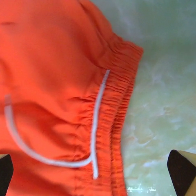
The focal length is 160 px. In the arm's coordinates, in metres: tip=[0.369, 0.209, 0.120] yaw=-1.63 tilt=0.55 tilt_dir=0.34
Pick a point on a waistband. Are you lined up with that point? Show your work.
Waistband: at (121, 101)
Going straight down, the gripper lands at: (108, 134)
Gap right in the image: about 0.015 m
Gap up in the image: about 0.038 m
Image right, in the arm's axes = (cos(yaw), sin(yaw)) = (cos(-1.63), sin(-1.63)) = (-0.059, -0.998)
Image up, in the arm's axes = (-sin(yaw), cos(yaw)) = (0.998, -0.059)
Move = gap right * image right + gap up * image up = 0.015 * (-0.059, -0.998) + 0.038 * (0.998, -0.059) = (0.037, -0.017) m
New position = tip + move = (0.369, 0.209) + (0.037, -0.017) = (0.406, 0.192) m
Distance to move = sqrt(0.037^2 + (-0.017)^2) = 0.041 m
Lined up (within 0.02 m)? 0.041 >= 0.02, so no
